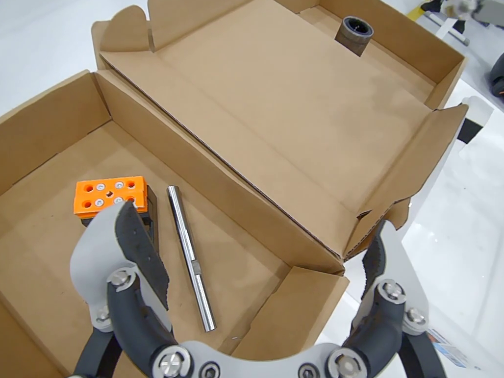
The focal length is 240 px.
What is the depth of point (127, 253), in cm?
8.5
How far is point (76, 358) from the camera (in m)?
0.189
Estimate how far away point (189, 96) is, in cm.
24.9
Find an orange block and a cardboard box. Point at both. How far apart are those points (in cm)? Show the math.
Orange block: pixel (92, 195), depth ~ 19.8 cm
Cardboard box: pixel (328, 138), depth ~ 26.4 cm
Offset in the image plane ~ 23.4 cm
Depth offset = 26.4 - 19.8 = 6.6 cm
Distance = sqrt(offset in the image plane**2 + depth offset**2) = sqrt(23.4**2 + 6.6**2) = 24.3 cm
